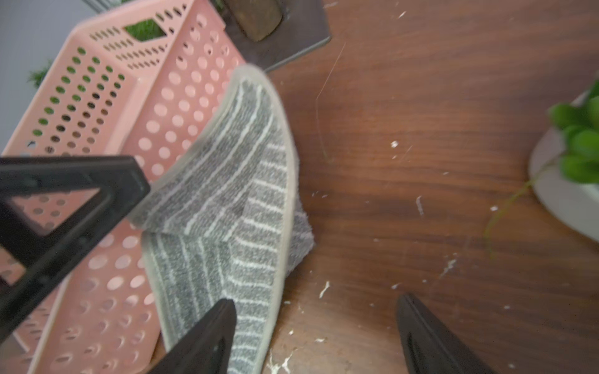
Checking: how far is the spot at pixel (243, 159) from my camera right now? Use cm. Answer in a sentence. In this image, the depth of the spot at pixel (243, 159) is roughly 16.4cm.
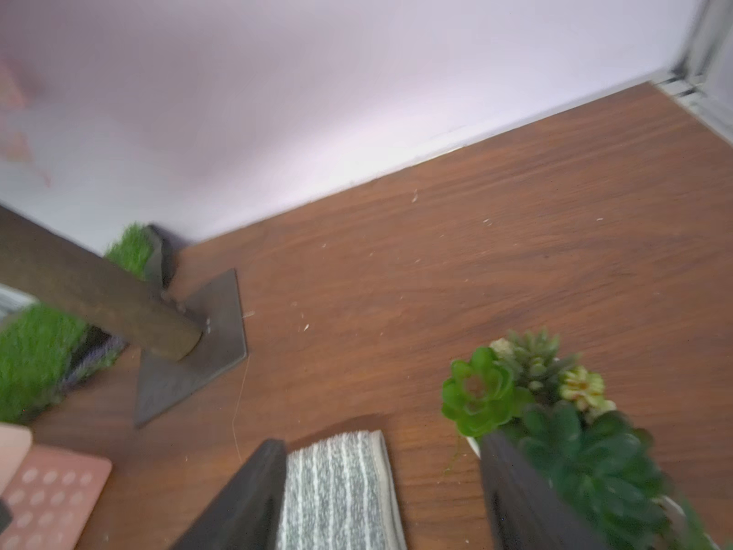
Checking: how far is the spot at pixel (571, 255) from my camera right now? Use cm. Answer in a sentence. In this image, the depth of the spot at pixel (571, 255) is roughly 27.9cm.
